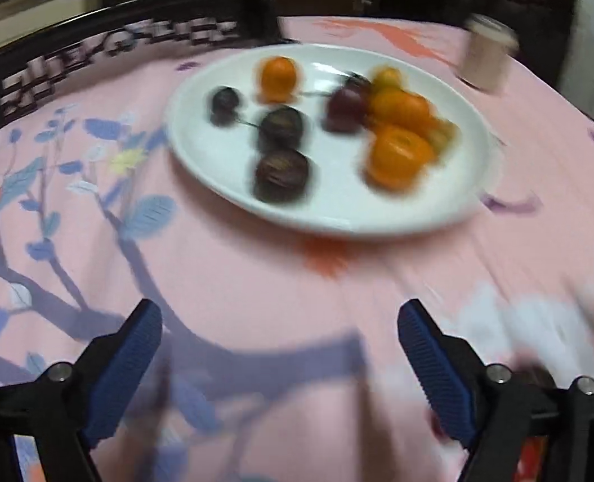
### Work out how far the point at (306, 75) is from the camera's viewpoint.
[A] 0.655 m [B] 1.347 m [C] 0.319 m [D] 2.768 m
C

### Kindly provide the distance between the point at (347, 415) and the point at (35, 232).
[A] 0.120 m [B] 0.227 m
B

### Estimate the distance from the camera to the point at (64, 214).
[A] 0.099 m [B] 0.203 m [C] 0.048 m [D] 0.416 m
B

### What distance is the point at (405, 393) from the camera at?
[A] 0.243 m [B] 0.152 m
B

